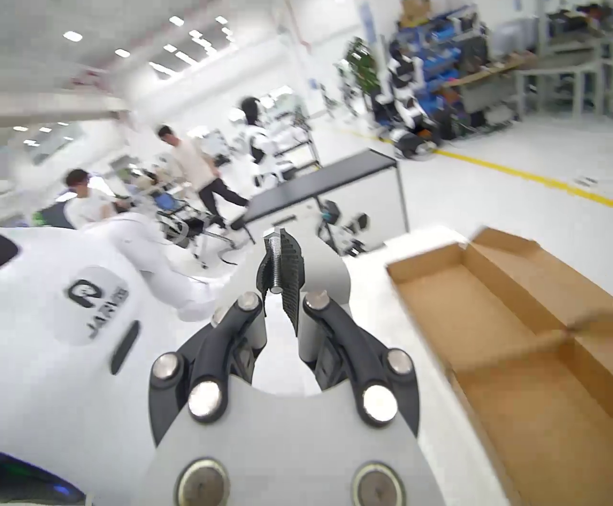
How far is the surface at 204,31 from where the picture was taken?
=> 478.8 centimetres
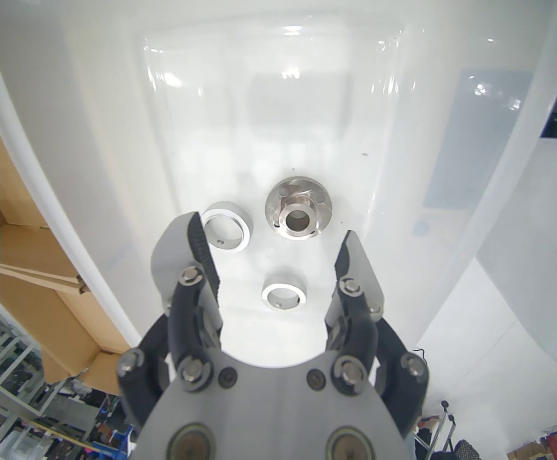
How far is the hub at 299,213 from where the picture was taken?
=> 16.1 centimetres
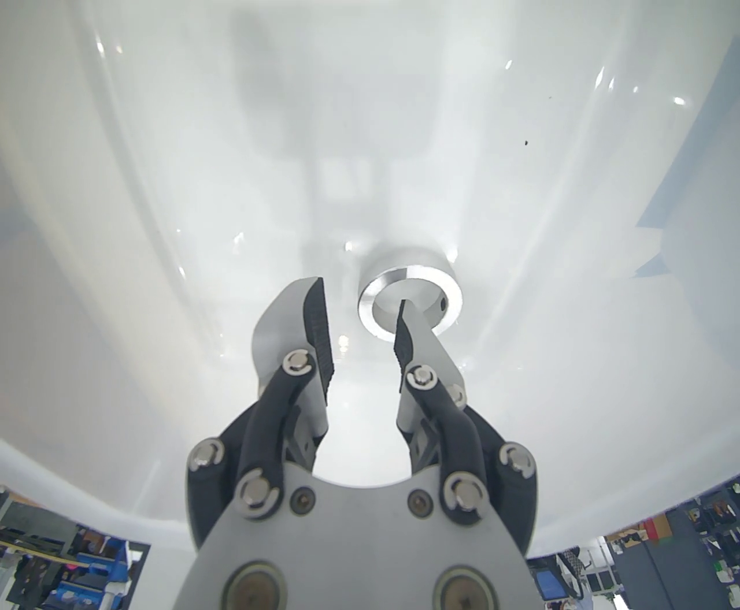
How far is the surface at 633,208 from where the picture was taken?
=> 10.9 centimetres
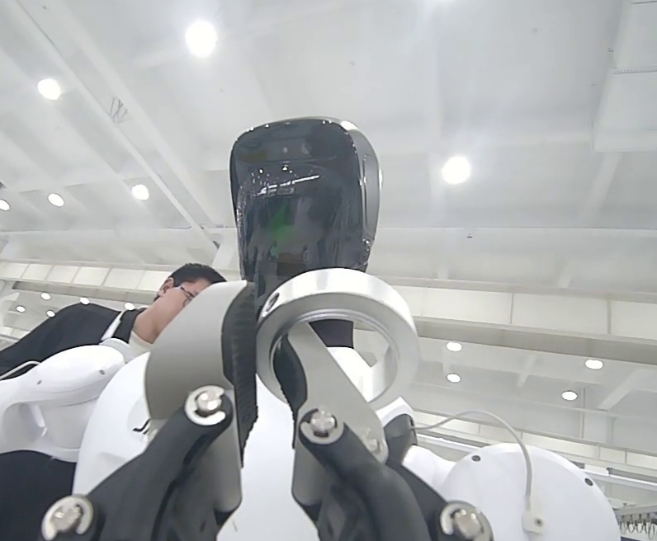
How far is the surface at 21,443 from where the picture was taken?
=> 40.2 centimetres
